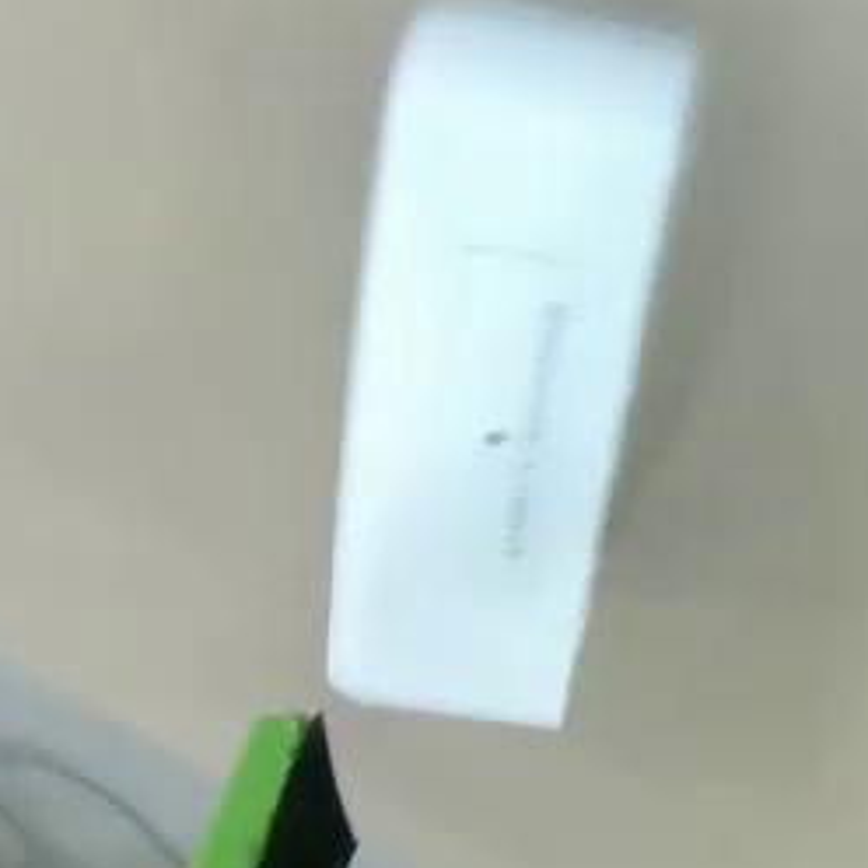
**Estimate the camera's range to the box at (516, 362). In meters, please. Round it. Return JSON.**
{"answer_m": 0.21}

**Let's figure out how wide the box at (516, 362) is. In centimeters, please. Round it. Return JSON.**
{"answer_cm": 5}

